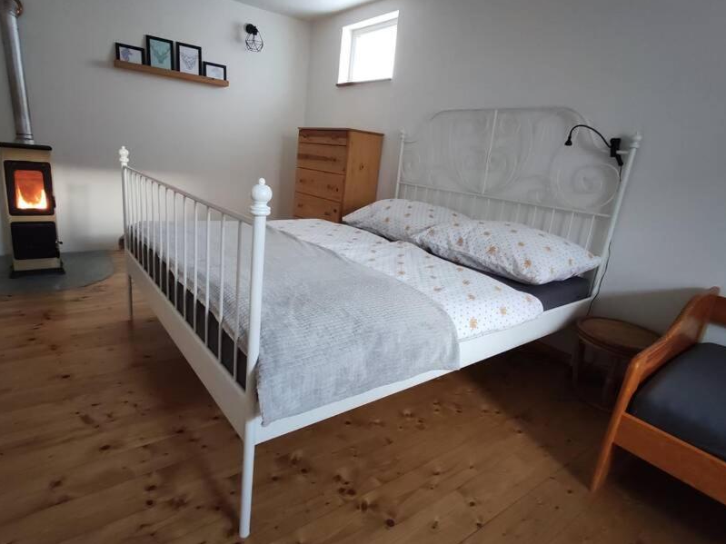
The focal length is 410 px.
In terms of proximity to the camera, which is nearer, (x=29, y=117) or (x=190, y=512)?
(x=190, y=512)

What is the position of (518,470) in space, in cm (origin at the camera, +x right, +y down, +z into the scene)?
(60, 77, 163)

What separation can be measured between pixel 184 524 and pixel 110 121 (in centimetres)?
336

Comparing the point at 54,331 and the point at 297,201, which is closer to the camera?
the point at 54,331

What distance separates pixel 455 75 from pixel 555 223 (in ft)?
4.08

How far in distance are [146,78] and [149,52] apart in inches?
8.5

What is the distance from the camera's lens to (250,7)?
12.1 feet

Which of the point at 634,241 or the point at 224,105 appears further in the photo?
the point at 224,105

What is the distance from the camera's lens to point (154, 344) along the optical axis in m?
2.20

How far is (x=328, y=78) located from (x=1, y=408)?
360cm

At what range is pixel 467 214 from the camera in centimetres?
283

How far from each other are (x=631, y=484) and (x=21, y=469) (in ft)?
7.24

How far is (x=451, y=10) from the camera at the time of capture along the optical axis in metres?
2.78

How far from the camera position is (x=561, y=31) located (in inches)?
89.0

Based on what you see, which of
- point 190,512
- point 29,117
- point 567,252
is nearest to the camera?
point 190,512

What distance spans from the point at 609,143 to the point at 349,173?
1706 millimetres

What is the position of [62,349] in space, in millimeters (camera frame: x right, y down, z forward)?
(-1555, 396, 2037)

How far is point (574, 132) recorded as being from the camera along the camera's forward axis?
7.41ft

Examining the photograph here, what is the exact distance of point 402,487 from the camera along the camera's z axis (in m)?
1.48

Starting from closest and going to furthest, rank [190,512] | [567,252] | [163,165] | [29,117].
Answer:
[190,512] → [567,252] → [29,117] → [163,165]

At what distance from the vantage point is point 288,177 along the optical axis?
4.41 metres

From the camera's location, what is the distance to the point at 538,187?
245cm

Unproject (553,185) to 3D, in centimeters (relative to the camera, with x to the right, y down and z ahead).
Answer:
(110, -50, 239)
